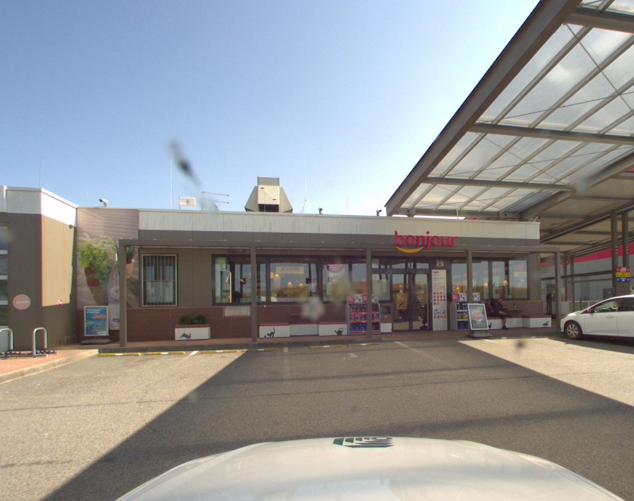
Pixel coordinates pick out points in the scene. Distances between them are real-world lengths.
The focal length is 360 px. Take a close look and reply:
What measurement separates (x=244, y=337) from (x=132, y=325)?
353cm

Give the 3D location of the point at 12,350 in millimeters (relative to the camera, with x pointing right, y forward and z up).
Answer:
(-7329, 9517, -2474)

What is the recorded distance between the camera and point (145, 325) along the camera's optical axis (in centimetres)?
1250

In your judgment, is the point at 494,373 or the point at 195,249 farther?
the point at 195,249

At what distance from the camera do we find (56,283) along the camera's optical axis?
11.5 metres

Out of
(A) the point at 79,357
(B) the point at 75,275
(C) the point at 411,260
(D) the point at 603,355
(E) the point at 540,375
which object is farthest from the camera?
(C) the point at 411,260

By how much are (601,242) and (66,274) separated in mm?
31778

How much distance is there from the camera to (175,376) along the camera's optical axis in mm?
7339

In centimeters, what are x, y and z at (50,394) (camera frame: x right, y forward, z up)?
(-419, 605, -229)

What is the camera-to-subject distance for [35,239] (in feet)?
36.0

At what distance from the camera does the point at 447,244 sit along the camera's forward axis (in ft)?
40.3

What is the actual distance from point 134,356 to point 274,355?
146 inches

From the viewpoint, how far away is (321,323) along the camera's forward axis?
497 inches

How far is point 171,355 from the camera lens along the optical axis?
9.93 metres

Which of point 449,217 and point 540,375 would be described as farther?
point 449,217

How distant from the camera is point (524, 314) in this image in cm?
1389

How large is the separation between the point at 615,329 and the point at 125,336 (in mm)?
14224

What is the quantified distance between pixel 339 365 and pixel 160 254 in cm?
798

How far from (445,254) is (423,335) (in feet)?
11.9

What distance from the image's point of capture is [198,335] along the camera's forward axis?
1209cm

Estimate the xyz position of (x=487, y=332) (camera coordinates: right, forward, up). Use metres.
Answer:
(6.04, 12.00, -2.82)

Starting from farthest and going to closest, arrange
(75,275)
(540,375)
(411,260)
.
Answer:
(411,260), (75,275), (540,375)
